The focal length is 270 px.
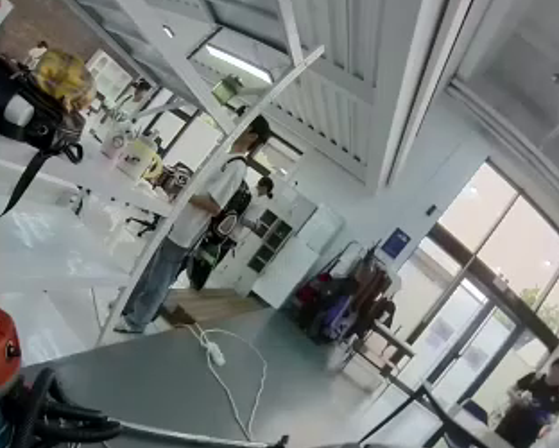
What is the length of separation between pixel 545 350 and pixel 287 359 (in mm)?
5270

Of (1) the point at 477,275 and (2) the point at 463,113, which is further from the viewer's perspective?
(2) the point at 463,113

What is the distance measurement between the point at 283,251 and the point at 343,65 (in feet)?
8.555

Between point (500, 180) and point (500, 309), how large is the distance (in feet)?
8.441

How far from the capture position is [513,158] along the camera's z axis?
412.1 cm

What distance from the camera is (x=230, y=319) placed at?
8.568 ft

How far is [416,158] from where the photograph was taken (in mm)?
4491

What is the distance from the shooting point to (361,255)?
12.956 feet

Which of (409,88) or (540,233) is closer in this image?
(409,88)

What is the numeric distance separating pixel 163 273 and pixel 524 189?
5901 mm

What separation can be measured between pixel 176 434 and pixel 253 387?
0.792 metres

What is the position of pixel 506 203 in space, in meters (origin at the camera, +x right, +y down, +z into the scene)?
(4.214, -0.693, 4.148)

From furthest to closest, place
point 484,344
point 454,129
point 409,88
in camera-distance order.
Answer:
point 454,129, point 484,344, point 409,88

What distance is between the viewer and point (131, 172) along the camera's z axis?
46.81 inches

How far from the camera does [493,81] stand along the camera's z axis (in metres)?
3.992

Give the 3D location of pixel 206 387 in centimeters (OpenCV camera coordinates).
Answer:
(-46.1, 88.6, 137.0)

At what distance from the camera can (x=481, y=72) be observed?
4074 mm

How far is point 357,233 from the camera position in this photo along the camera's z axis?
14.369 feet

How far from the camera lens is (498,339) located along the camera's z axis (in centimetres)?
360.0

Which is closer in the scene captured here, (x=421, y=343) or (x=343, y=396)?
(x=343, y=396)

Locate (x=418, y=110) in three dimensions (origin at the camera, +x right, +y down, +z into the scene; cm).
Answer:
(132.0, -124.3, 256.9)

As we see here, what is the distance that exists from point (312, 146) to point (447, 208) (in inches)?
102.28

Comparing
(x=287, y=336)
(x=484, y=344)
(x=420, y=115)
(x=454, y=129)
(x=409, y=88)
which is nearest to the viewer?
(x=409, y=88)
